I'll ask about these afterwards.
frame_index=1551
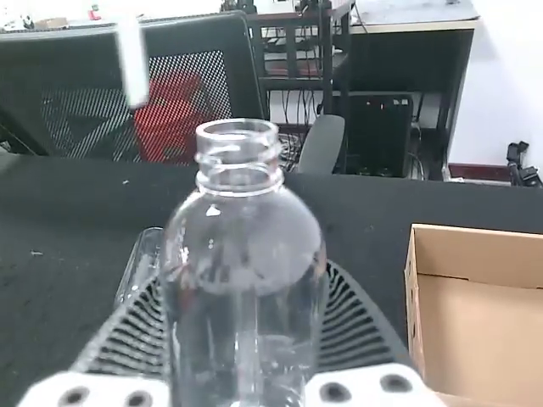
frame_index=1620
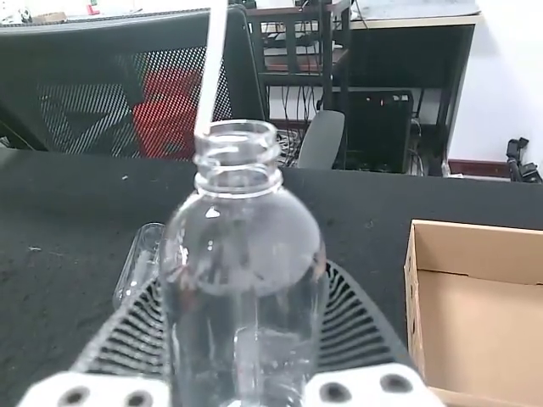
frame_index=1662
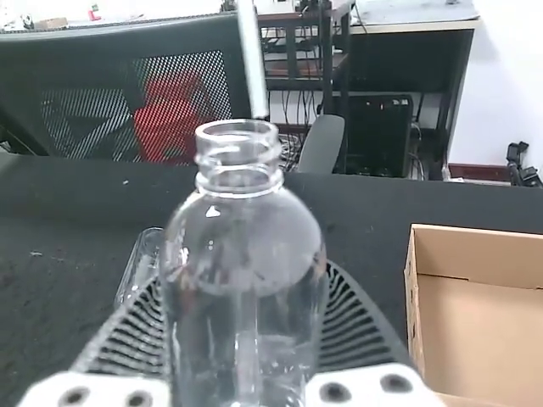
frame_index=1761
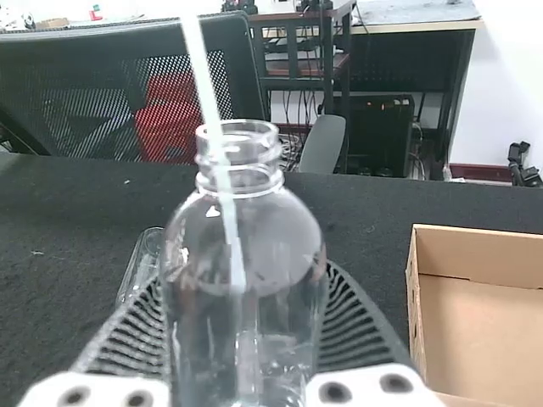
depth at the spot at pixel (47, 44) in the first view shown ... 22.3 inches
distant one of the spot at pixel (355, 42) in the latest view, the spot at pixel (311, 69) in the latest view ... the spot at pixel (355, 42) in the latest view
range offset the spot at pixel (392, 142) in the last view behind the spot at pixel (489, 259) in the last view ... 51.4 inches
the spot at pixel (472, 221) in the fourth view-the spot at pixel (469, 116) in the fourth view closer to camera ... the spot at pixel (472, 221) in the fourth view
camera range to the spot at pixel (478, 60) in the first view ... 53.8 inches
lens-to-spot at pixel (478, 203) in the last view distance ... 16.0 inches
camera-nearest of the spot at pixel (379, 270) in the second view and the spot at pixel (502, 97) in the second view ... the spot at pixel (379, 270) in the second view
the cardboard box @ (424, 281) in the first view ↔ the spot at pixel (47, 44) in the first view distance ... 23.9 inches
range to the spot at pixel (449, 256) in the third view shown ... 12.5 inches
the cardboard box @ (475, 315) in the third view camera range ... 11.6 inches
